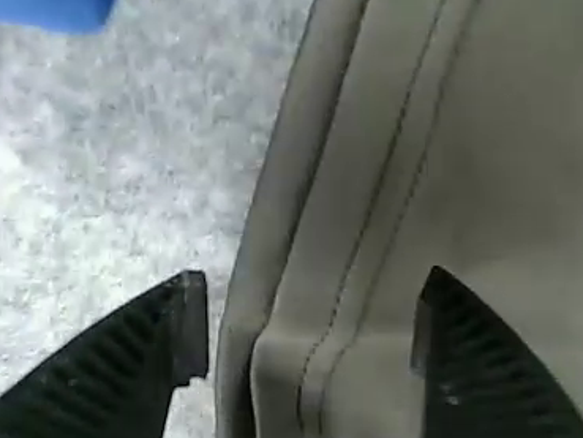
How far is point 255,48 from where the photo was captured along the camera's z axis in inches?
4.65

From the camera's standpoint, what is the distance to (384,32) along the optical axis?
0.386 feet

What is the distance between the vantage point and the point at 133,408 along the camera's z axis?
0.312ft

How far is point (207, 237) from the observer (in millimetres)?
137

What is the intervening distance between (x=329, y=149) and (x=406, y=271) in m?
0.03

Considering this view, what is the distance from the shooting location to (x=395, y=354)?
0.500ft

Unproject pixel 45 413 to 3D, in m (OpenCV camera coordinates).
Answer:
(-0.031, 0.025, 0.091)

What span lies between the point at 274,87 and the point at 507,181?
46 millimetres

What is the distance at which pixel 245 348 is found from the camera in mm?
149

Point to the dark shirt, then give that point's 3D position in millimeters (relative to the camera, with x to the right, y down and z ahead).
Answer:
(503, 81), at (36, -23, 124)

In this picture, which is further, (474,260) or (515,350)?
(474,260)

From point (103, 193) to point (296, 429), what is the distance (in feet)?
0.22

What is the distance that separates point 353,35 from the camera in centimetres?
11.8

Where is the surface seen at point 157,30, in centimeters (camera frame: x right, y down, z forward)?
(-2.2, -3.1, 11.6)

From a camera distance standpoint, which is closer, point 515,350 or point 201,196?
point 515,350

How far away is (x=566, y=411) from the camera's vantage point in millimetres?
95

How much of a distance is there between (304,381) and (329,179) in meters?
0.05
